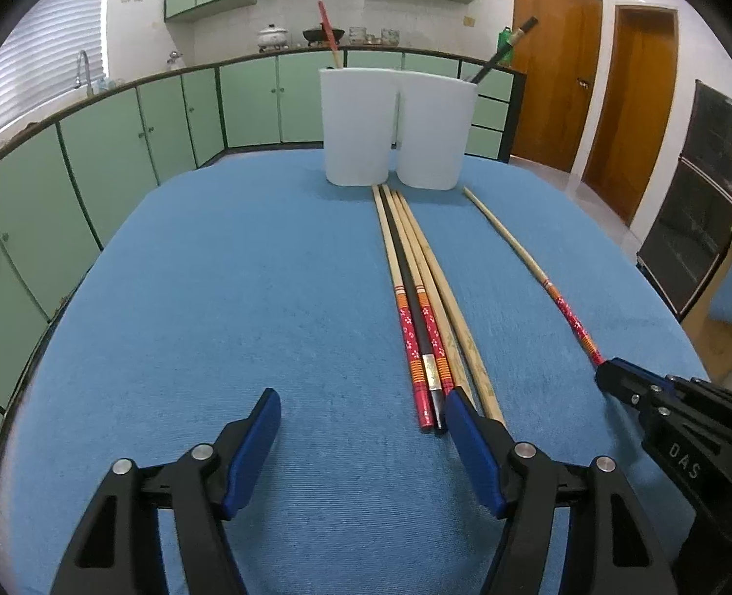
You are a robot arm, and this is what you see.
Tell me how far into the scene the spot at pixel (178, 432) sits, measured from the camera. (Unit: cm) 11.2cm.
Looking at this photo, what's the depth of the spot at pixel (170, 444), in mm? 107mm.
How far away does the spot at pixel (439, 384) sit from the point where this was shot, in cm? 13.5cm.
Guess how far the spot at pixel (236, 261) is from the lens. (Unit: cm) 20.1cm.
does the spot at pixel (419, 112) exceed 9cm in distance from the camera Yes.
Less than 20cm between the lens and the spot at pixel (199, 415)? Yes.
